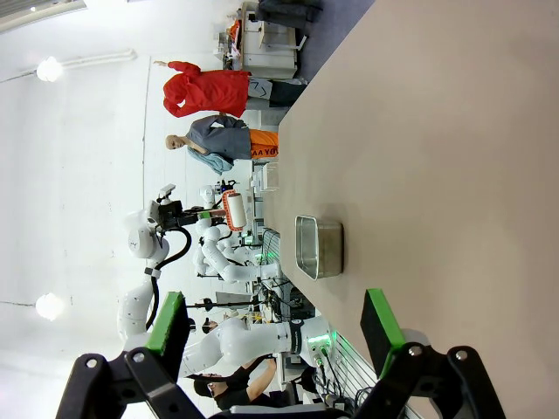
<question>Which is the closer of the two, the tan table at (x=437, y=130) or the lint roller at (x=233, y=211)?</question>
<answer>The tan table is closer.</answer>
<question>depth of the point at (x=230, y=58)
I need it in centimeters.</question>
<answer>The depth is 403.1 centimeters.</answer>
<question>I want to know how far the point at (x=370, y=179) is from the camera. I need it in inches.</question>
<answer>Approximately 19.4 inches.</answer>
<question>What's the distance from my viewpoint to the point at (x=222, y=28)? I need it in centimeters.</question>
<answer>It's 387.8 centimeters away.</answer>
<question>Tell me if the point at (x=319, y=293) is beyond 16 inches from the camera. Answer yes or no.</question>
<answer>Yes</answer>
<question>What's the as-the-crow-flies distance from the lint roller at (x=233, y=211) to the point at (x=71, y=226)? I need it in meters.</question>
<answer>Roughly 4.058 meters.</answer>
